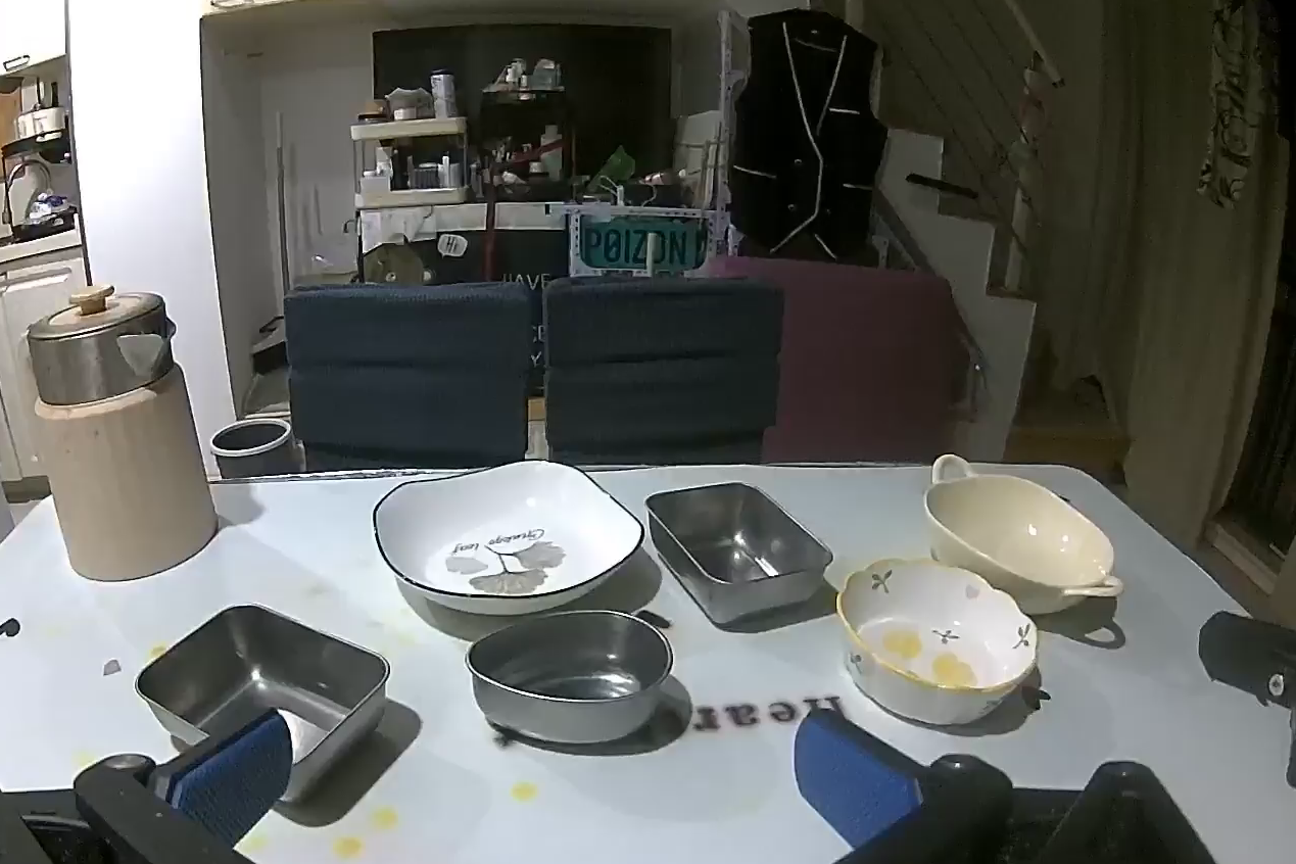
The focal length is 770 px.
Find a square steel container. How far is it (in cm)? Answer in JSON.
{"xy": [735, 545], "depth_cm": 60.8}
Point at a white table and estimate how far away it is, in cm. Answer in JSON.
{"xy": [36, 691], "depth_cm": 43.9}
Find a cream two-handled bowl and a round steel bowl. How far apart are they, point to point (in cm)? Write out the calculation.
Cream two-handled bowl: pixel (1018, 530), depth ≈ 56.6 cm
Round steel bowl: pixel (569, 673), depth ≈ 46.2 cm
Difference in the image plane ≈ 40.1 cm
Depth difference = 56.6 - 46.2 = 10.4 cm
Total distance = sqrt(difference in the image plane^2 + depth difference^2) = sqrt(40.1^2 + 10.4^2) = 41.4 cm
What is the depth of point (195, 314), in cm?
194.4
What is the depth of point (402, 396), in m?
1.07
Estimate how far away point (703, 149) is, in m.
1.92
